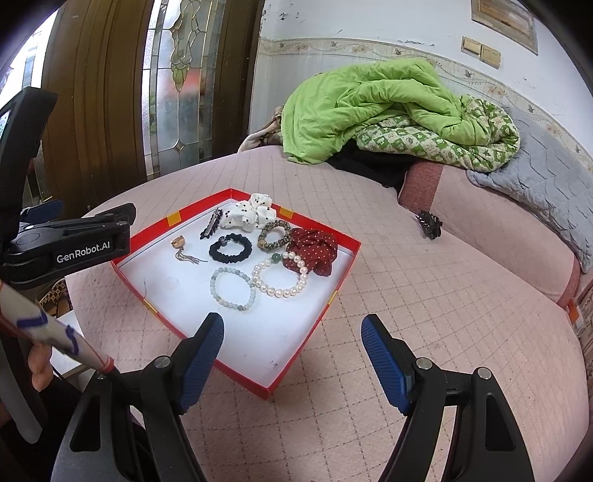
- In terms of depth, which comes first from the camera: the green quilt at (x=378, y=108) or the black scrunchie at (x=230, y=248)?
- That's the black scrunchie.
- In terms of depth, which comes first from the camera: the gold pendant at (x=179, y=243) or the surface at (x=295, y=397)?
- That's the surface at (x=295, y=397).
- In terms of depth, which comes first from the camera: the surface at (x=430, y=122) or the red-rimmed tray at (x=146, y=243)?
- That's the red-rimmed tray at (x=146, y=243).
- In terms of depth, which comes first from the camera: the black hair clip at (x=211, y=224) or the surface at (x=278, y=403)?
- That's the surface at (x=278, y=403).
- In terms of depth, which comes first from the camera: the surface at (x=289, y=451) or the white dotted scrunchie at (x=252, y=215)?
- That's the surface at (x=289, y=451).
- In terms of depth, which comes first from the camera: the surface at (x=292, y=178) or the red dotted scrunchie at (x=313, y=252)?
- That's the red dotted scrunchie at (x=313, y=252).
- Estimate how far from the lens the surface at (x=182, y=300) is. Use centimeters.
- 23.5cm.
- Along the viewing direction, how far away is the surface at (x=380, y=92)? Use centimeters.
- Looks like 53.8cm.
